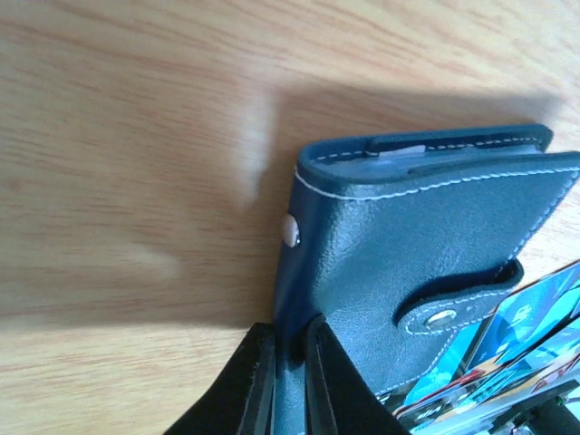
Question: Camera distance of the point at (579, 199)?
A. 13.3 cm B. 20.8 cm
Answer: A

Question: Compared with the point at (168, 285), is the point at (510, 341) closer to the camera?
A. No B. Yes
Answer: A

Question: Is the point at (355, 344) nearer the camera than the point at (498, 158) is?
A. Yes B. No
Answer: B

